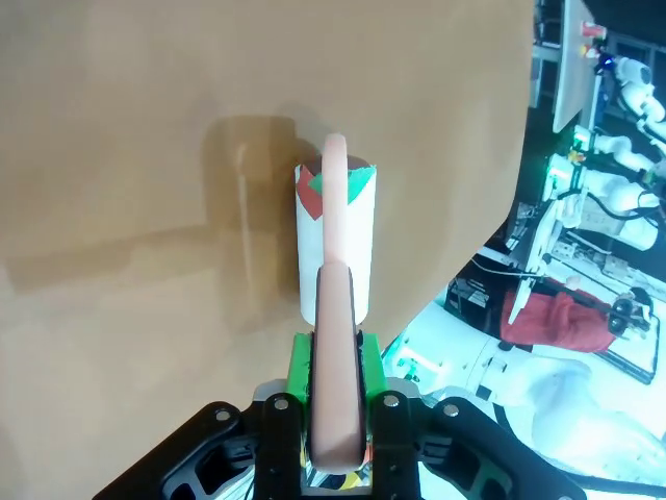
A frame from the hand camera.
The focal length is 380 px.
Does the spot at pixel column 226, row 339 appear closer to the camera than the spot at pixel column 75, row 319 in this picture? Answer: no
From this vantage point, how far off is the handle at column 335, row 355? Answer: 13.8 centimetres
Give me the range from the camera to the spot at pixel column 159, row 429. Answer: 20.1 centimetres
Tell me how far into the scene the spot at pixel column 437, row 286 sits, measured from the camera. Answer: 47.6 centimetres
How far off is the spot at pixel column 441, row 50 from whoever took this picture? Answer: 29.2 centimetres
